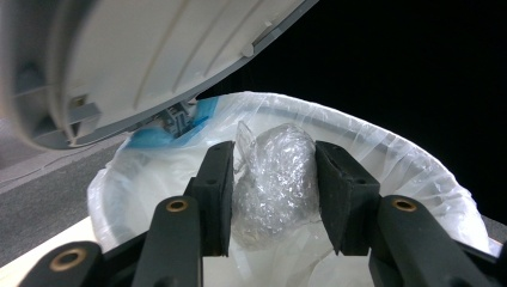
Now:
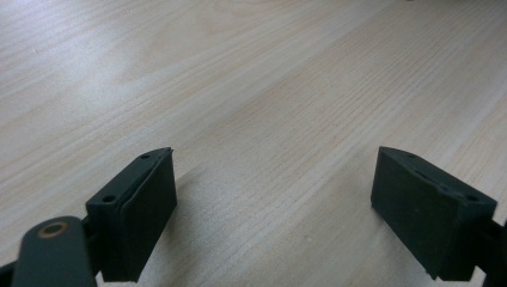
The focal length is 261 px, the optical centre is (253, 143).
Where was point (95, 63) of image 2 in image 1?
out of view
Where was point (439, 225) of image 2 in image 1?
on the gripper
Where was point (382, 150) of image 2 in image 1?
on the gripper
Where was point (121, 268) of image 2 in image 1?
on the gripper
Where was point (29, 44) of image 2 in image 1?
out of view
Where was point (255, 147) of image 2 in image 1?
out of view
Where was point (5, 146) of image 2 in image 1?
out of view
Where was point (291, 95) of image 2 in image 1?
out of view
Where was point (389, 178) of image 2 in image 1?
on the gripper
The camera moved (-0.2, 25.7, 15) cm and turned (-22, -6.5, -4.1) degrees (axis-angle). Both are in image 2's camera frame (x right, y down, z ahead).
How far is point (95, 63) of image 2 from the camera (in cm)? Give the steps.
In image 1: out of view, so can't triangulate
Estimated depth ≈ 14.0 cm
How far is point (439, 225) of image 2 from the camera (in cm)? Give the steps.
In image 1: it moves with the camera, so can't triangulate
Estimated depth ≈ 6.4 cm
